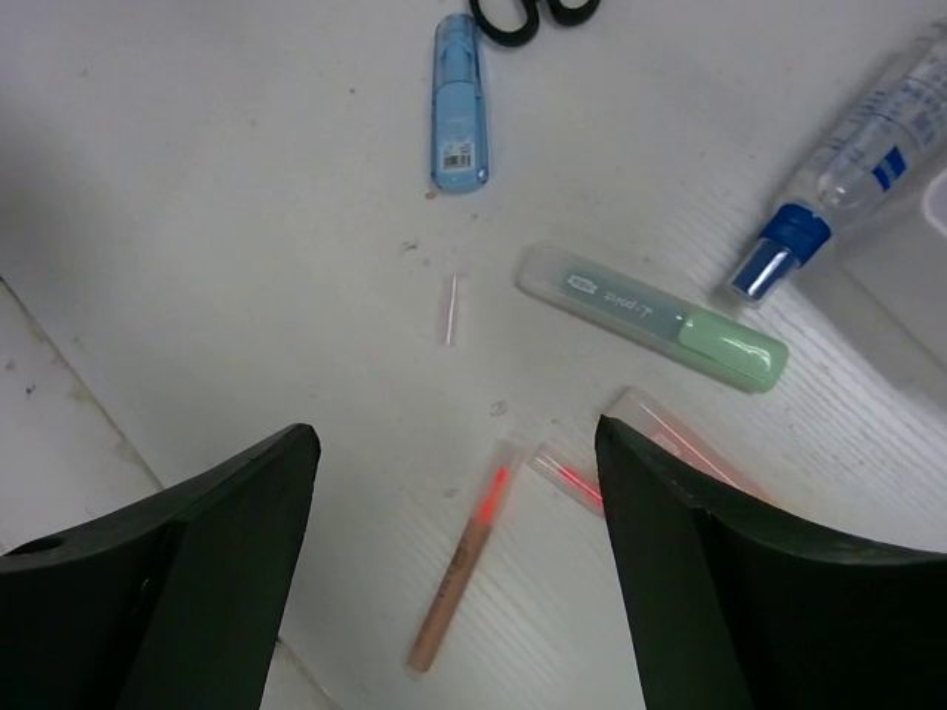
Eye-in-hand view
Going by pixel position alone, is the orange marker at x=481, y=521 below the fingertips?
Yes.
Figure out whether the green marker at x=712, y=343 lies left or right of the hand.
That's right.
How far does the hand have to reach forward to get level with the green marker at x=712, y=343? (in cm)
Something like 8cm.
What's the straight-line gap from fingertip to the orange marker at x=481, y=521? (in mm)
That's about 132mm.
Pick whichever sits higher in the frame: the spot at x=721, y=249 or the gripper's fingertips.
In the frame, the spot at x=721, y=249 appears higher than the gripper's fingertips.
